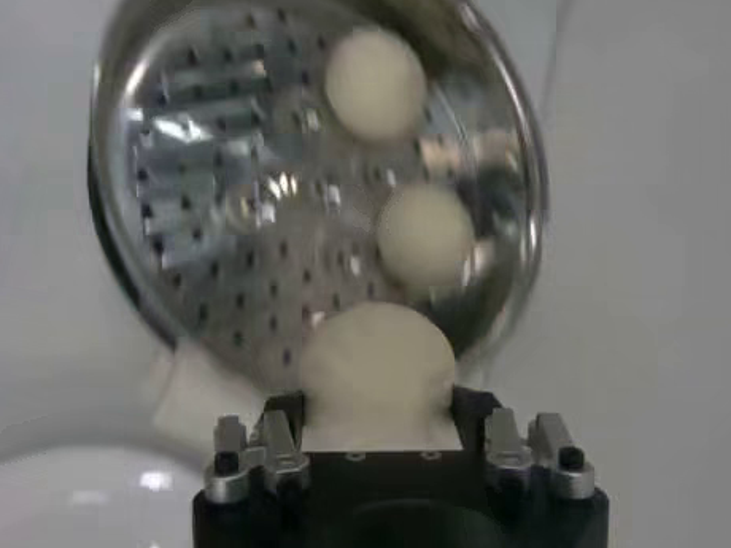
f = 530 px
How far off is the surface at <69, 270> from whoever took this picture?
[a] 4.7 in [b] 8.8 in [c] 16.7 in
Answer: [c]
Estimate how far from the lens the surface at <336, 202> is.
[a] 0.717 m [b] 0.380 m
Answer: [b]
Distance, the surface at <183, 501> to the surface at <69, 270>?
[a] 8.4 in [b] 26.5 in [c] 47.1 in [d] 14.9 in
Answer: [a]
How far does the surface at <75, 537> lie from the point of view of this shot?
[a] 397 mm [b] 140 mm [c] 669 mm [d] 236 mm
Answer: [a]
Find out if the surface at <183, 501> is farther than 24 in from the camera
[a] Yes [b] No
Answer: [b]
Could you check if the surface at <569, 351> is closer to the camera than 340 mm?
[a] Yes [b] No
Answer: [b]
